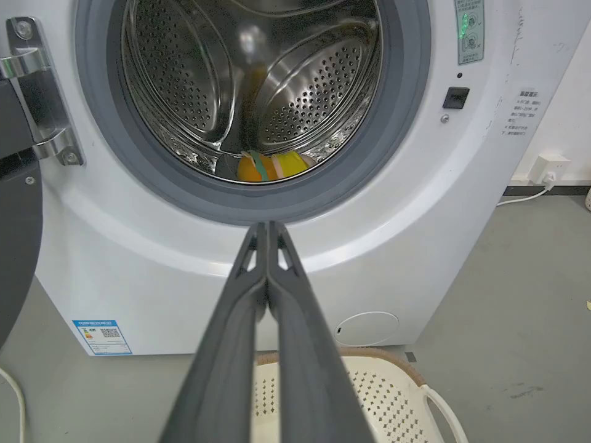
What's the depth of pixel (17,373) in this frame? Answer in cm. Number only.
50.4

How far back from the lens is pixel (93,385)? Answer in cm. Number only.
50.9

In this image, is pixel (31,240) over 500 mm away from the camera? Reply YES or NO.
NO

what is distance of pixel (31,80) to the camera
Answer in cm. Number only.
25.2

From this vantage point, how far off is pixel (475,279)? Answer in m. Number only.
0.793

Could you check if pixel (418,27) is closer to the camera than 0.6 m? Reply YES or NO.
YES

